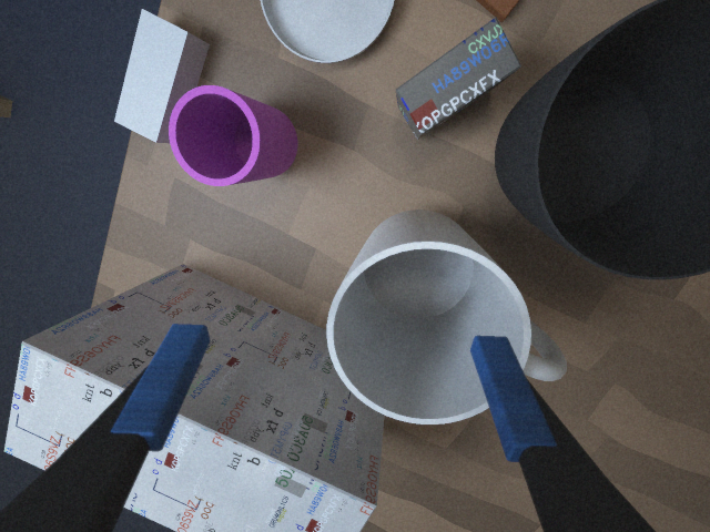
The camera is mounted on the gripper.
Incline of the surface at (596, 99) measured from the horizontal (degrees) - 0 deg
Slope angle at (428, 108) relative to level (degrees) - 0 deg
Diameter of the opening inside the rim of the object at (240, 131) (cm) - 3.9 centimeters
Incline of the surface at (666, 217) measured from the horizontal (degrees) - 86 deg
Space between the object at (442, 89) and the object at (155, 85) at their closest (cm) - 12.3 centimeters
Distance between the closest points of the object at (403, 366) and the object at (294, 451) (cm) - 3.2 centimeters
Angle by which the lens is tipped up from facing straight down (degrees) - 18 deg
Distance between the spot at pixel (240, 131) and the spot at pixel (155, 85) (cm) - 5.2 centimeters
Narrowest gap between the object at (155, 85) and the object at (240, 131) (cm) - 3.0 centimeters
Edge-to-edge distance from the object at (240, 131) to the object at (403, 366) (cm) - 6.7 centimeters
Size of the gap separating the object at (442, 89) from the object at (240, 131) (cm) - 6.5 centimeters
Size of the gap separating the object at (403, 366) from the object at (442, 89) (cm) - 4.1 centimeters
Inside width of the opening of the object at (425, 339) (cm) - 7.6 centimeters
